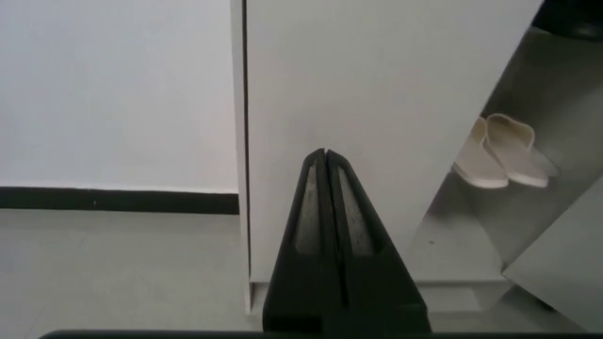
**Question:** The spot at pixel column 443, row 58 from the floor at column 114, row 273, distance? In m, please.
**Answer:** 0.620 m

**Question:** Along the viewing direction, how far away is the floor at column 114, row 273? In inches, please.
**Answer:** 22.3 in

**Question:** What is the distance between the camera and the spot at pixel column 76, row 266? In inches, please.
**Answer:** 22.4 in

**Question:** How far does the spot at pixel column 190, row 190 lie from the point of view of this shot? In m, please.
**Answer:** 0.635 m

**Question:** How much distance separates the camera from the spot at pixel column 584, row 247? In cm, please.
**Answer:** 39.3 cm

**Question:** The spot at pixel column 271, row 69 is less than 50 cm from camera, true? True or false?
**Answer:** True

